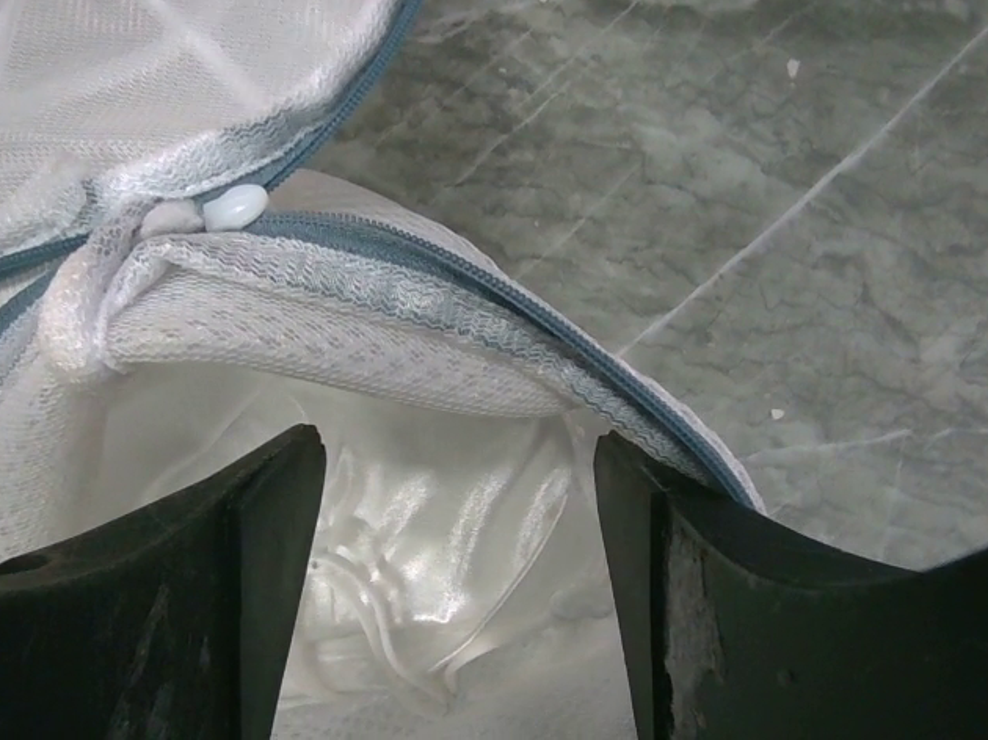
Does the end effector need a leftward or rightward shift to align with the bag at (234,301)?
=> left
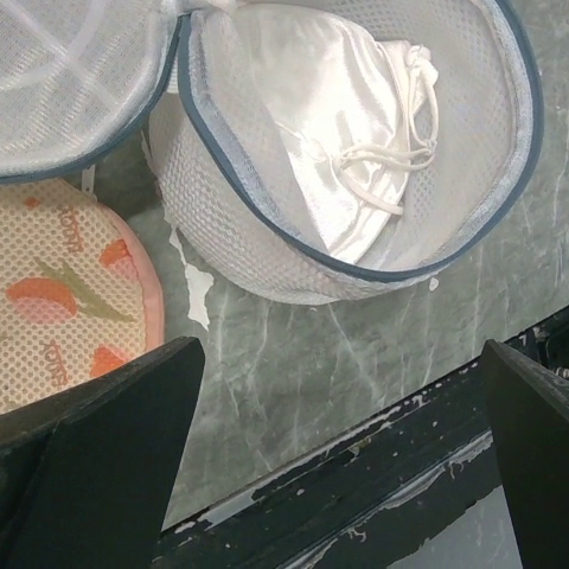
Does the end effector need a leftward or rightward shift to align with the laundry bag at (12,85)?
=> left
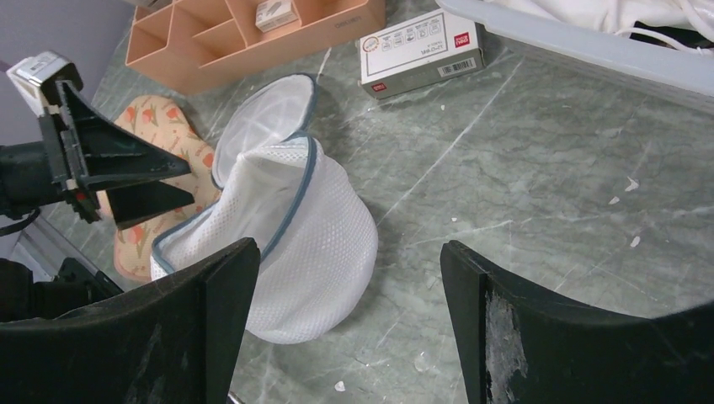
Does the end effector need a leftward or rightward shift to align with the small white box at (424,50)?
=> right
